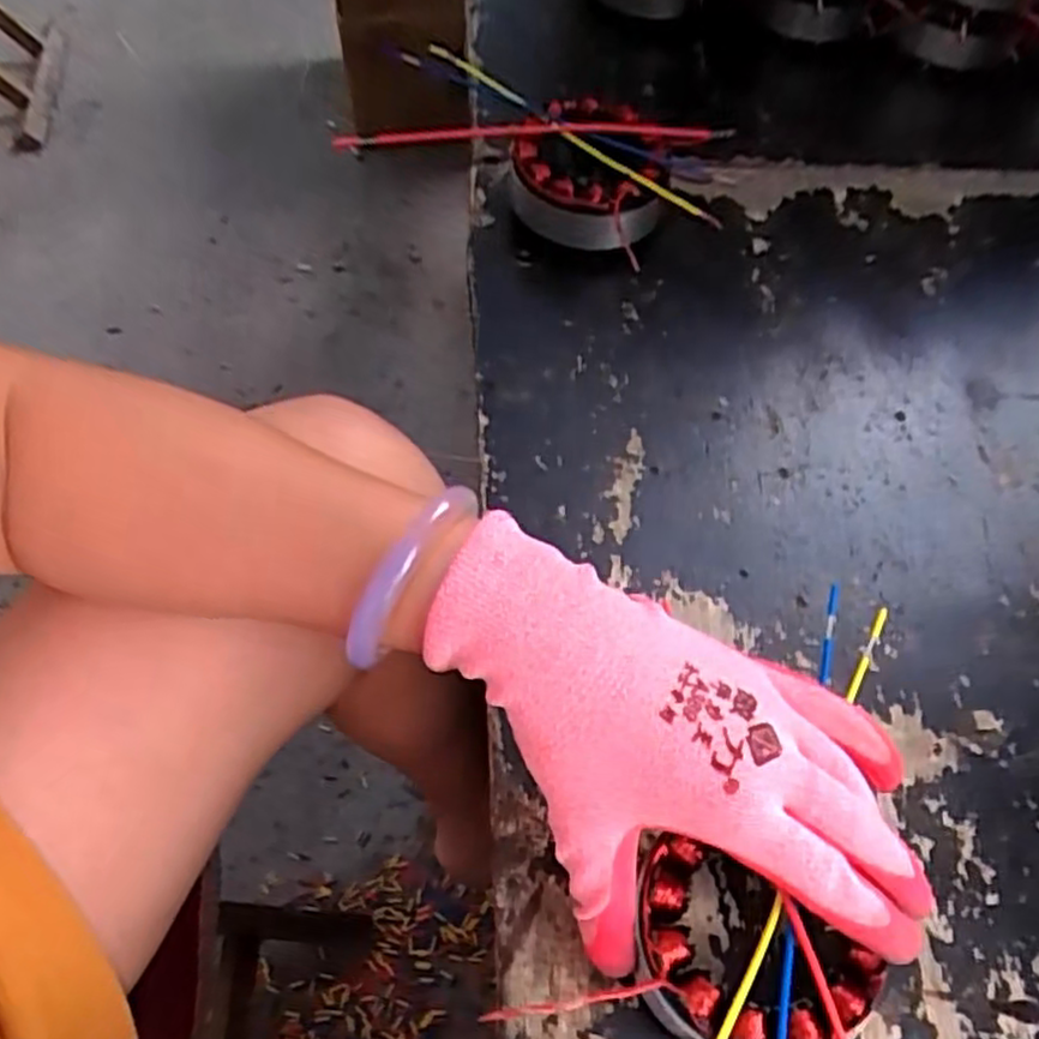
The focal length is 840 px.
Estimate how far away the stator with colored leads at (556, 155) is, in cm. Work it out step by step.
Edge pixels: (387, 131), (720, 229)
Physical span ≈ 20.1 cm
Span in the image = √((720 - 387)² + (229 - 131)²) = 347 px
Depth = focal length · physical span / span in the image = 840 · 20.1 / 347 = 48.7 cm
